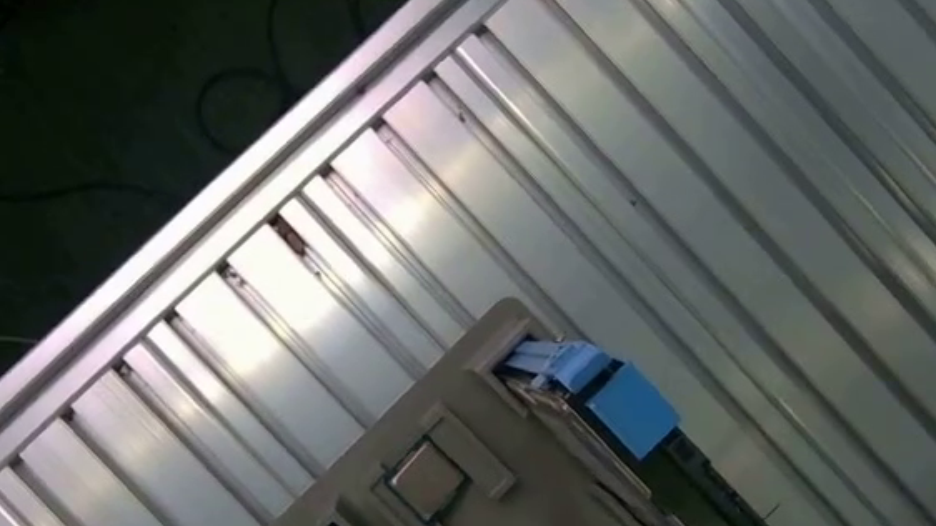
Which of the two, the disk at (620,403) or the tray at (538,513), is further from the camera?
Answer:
tray
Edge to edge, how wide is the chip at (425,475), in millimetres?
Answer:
34
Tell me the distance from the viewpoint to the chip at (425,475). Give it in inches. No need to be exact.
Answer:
14
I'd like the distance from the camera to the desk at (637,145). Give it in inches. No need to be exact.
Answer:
15
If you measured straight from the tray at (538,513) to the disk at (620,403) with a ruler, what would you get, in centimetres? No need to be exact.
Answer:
17
